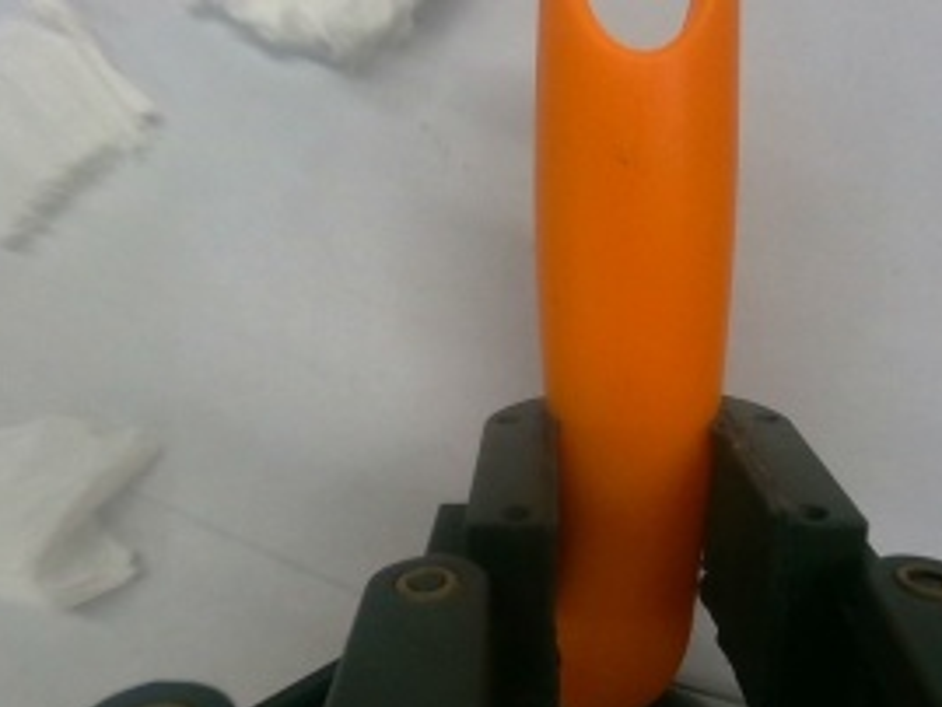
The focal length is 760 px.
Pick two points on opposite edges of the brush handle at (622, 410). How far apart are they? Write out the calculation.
Actual size ≈ 2.0 cm
Opposite edges: (553, 407), (713, 416)
Size in pixels = √((713 − 553)² + (416 − 407)²) = 160 px
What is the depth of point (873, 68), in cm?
14.5
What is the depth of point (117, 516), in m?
0.143
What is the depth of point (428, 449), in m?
0.142
